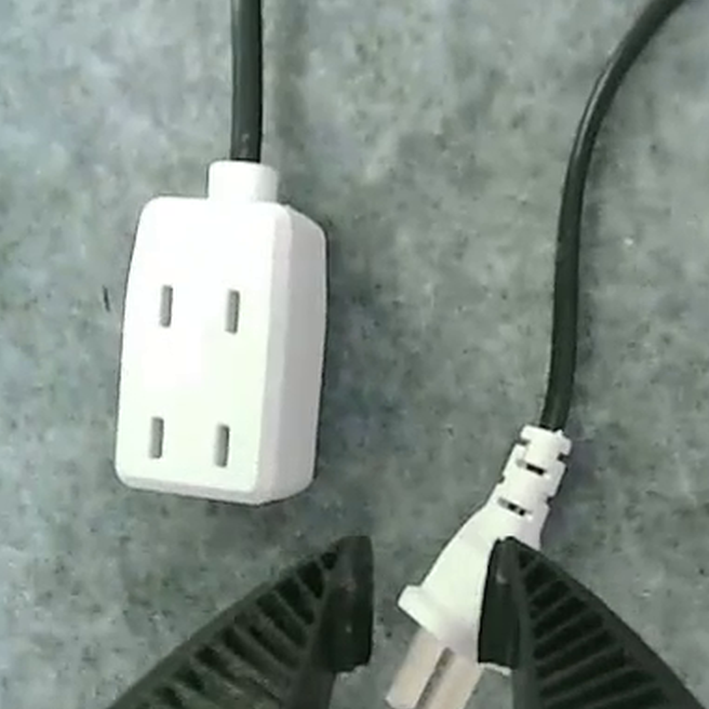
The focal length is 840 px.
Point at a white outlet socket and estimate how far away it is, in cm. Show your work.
Pixel: (224, 350)
Edge pixels: (136, 236), (327, 250)
Size in the image = sqrt((327 - 136)^2 + (250 - 236)^2) = 192 px
Physical size ≈ 3.1 cm
Distance from the camera = focal length * physical size / size in the image = 840 * 3.1 / 192 = 13.6 cm
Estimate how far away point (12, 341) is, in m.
0.168
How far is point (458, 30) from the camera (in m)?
0.143
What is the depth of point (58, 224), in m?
0.164
